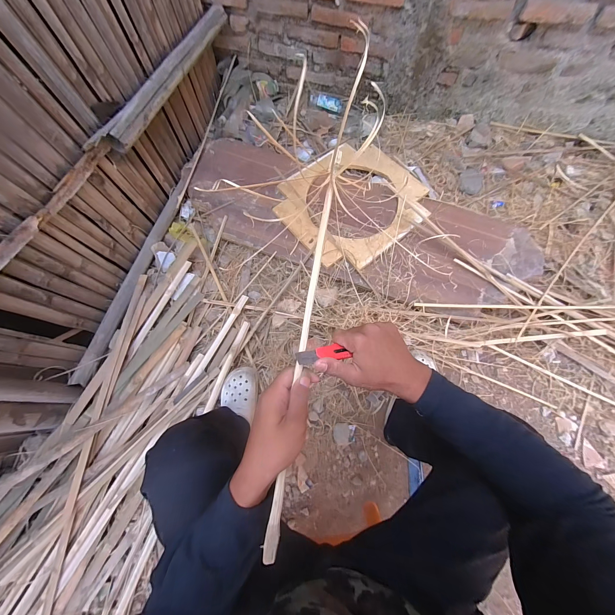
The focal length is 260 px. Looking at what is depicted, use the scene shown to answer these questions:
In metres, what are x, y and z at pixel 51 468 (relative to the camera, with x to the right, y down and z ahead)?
(-0.621, 0.391, 0.632)

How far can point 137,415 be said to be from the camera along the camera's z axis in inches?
28.39

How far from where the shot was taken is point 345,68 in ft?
3.39

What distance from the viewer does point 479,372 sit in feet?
2.61

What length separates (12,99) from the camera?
522 mm

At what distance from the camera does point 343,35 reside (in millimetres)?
952

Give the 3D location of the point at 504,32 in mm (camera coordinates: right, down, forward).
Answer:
(661, -921, 875)

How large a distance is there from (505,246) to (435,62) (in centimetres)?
72.4

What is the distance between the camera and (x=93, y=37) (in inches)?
24.63

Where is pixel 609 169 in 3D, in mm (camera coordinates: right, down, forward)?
(1181, -538, 1019)

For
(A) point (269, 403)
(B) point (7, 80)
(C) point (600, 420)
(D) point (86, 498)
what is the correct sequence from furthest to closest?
1. (C) point (600, 420)
2. (D) point (86, 498)
3. (B) point (7, 80)
4. (A) point (269, 403)

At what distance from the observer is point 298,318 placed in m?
0.83

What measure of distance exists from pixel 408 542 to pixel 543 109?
1504mm

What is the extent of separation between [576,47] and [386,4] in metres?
0.64

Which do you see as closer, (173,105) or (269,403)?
(269,403)

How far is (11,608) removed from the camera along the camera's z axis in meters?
0.57

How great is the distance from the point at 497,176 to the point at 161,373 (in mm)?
1377

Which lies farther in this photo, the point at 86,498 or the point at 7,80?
the point at 86,498

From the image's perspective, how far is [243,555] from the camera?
0.28 m

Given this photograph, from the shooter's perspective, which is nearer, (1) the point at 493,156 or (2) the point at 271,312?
(2) the point at 271,312

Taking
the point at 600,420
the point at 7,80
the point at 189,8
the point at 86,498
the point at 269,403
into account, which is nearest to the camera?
the point at 269,403

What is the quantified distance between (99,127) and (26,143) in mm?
179

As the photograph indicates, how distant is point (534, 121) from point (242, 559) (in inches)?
63.81
